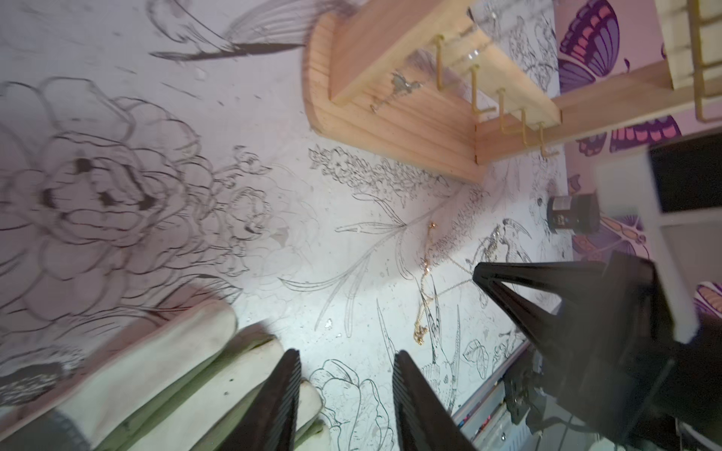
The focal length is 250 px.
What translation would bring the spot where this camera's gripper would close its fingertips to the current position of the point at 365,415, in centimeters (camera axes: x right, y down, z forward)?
(1.4, 10.6, 12.2)

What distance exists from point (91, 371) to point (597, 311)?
0.876 ft

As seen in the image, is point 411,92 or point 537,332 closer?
point 537,332

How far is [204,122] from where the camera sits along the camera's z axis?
0.497ft

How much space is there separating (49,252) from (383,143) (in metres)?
0.212

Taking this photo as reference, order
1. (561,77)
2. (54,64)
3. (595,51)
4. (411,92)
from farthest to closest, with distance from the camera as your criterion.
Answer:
(561,77) > (595,51) > (411,92) > (54,64)

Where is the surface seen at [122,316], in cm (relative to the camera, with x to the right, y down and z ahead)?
(-11.5, 4.6, 12.9)

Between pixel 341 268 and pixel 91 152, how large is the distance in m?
0.160

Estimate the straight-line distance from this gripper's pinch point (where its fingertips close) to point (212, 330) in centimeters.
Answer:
8.7

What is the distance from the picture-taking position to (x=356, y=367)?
21.2cm

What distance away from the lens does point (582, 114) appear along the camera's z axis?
0.755ft

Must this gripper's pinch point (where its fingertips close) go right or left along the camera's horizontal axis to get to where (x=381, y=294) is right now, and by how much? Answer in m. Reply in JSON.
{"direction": "right", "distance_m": 0.029}

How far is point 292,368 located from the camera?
0.083 m

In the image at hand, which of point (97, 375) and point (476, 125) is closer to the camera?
point (97, 375)

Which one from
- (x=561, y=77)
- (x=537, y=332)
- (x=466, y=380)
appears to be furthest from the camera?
(x=561, y=77)

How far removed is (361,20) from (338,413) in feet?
0.890

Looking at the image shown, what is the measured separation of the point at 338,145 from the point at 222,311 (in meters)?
0.140

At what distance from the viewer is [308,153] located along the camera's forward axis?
7.54 inches

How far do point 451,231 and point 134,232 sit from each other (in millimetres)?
285

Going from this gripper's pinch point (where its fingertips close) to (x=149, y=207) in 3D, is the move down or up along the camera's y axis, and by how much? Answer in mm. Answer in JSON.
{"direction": "up", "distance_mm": 57}

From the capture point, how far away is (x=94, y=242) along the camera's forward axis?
123 millimetres

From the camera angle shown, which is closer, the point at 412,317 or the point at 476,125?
the point at 412,317

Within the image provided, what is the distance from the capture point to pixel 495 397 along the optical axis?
0.344 metres

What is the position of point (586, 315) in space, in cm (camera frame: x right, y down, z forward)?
(14.2, 5.2, 15.1)

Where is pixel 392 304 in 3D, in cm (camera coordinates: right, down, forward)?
(4.1, 7.4, 23.9)

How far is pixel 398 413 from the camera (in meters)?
0.089

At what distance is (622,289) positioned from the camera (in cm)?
15.0
